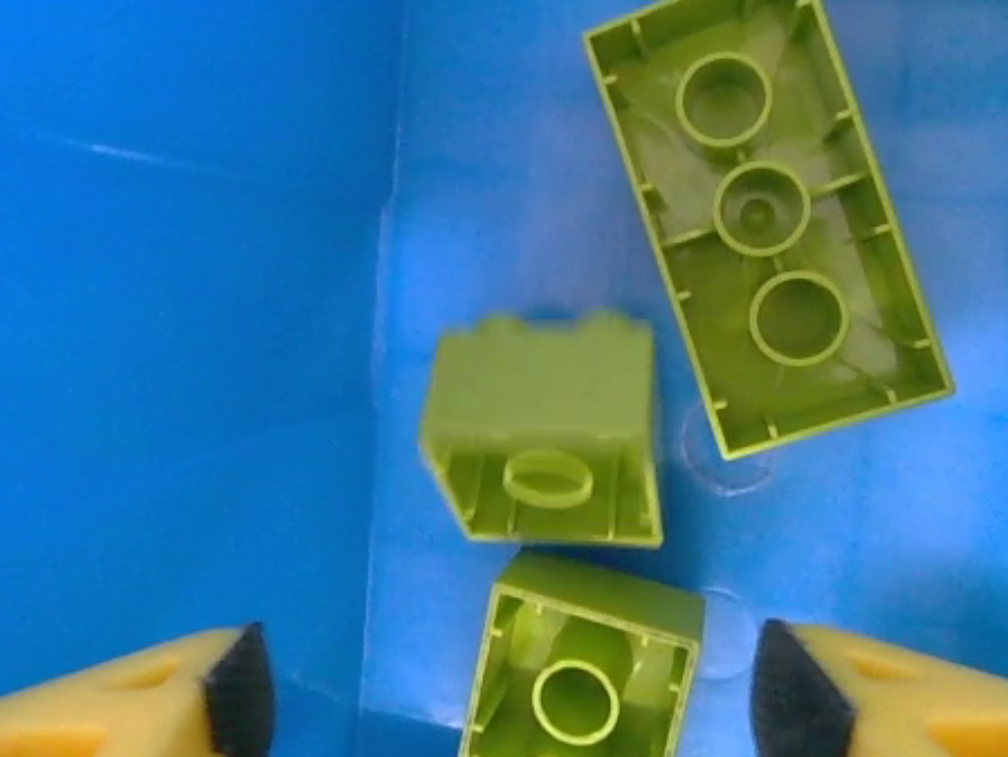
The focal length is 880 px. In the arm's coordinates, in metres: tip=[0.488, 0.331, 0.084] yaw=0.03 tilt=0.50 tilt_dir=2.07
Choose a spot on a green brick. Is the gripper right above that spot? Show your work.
Green brick: pixel (535, 439)
Going straight down, the gripper lands at: (583, 557)
Error right in the image ~ -0.002 m
Error up in the image ~ 0.021 m
Image right, in the arm's axes = (cos(yaw), sin(yaw)) = (cos(0.03), sin(0.03)) = (1.000, 0.030)
Image up, in the arm's axes = (-sin(yaw), cos(yaw)) = (-0.030, 1.000)
Move = error right * image right + error up * image up = -0.002 * (1.000, 0.030) + 0.021 * (-0.030, 1.000) = (-0.003, 0.021) m
Goal = tip + move = (0.488, 0.331) + (-0.003, 0.021) = (0.485, 0.352) m
Distance to move = sqrt((-0.003)**2 + 0.021**2) = 0.021 m
Lined up (within 0.02 m)? 0.021 >= 0.02, so no
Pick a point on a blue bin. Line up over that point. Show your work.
Blue bin: pixel (196, 102)
Going straight down, the gripper lands at: (583, 557)
Error right in the image ~ -0.039 m
Error up in the image ~ 0.064 m
Image right, in the arm's axes = (cos(yaw), sin(yaw)) = (cos(0.03), sin(0.03)) = (1.000, 0.030)
Image up, in the arm's axes = (-sin(yaw), cos(yaw)) = (-0.030, 1.000)
Move = error right * image right + error up * image up = -0.039 * (1.000, 0.030) + 0.064 * (-0.030, 1.000) = (-0.041, 0.063) m
Goal = tip + move = (0.488, 0.331) + (-0.041, 0.063) = (0.447, 0.394) m
Distance to move = sqrt((-0.041)**2 + 0.063**2) = 0.075 m
Lined up before moving (within 0.02 m)? 0.075 >= 0.02, so no
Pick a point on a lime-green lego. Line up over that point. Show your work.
Lime-green lego: pixel (744, 144)
Going straight down, the gripper lands at: (583, 557)
Error right in the image ~ 0.026 m
Error up in the image ~ 0.061 m
Image right, in the arm's axes = (cos(yaw), sin(yaw)) = (cos(0.03), sin(0.03)) = (1.000, 0.030)
Image up, in the arm's axes = (-sin(yaw), cos(yaw)) = (-0.030, 1.000)
Move = error right * image right + error up * image up = 0.026 * (1.000, 0.030) + 0.061 * (-0.030, 1.000) = (0.024, 0.062) m
Goal = tip + move = (0.488, 0.331) + (0.024, 0.062) = (0.512, 0.393) m
Distance to move = sqrt(0.024**2 + 0.062**2) = 0.066 m
Lined up before moving (within 0.02 m)? 0.066 >= 0.02, so no
